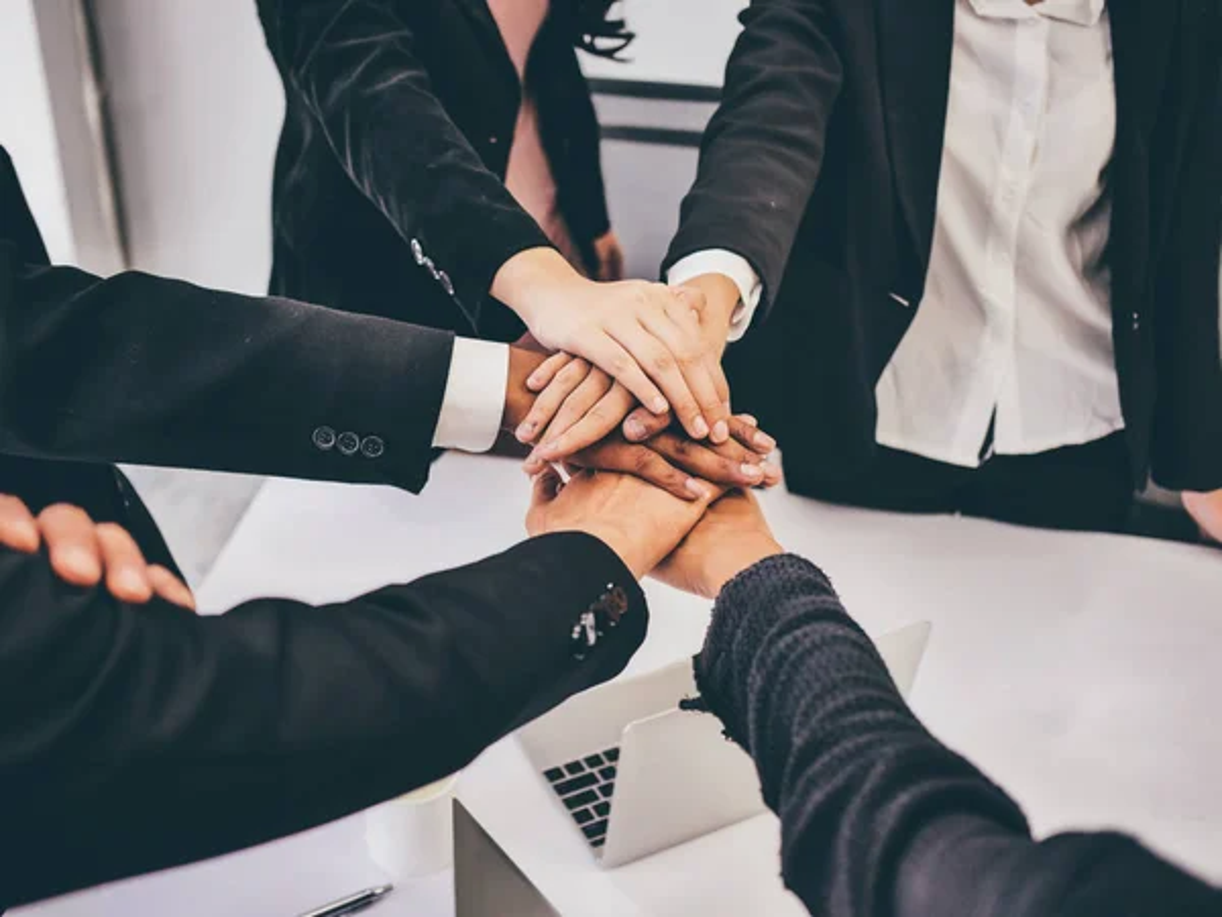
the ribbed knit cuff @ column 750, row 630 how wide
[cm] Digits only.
10.9
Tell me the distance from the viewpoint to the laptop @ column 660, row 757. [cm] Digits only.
99.7
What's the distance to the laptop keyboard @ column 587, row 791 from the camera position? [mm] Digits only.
1093
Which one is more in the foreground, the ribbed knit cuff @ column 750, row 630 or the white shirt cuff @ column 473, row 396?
ribbed knit cuff
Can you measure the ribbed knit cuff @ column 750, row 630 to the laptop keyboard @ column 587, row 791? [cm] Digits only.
20.0
